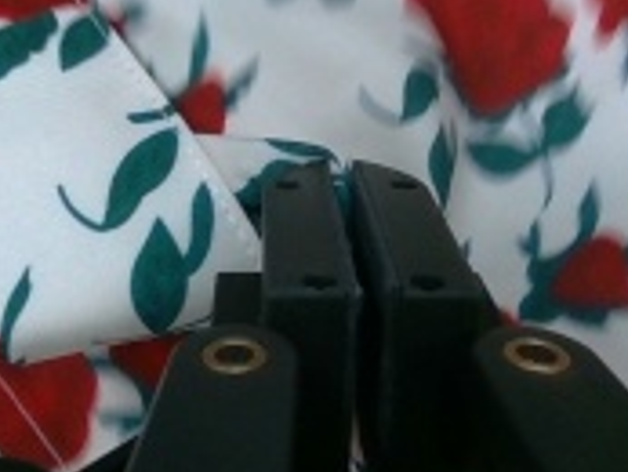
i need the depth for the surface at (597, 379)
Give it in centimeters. I'd estimate 7.0 centimeters.
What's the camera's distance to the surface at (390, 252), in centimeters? It's 8.4 centimeters away.
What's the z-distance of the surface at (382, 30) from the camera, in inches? About 5.9 inches.
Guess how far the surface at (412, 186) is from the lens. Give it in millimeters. Somewhere near 101 millimeters.
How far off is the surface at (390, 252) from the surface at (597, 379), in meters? My estimate is 0.024 meters.
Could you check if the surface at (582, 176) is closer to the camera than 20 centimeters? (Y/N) Y
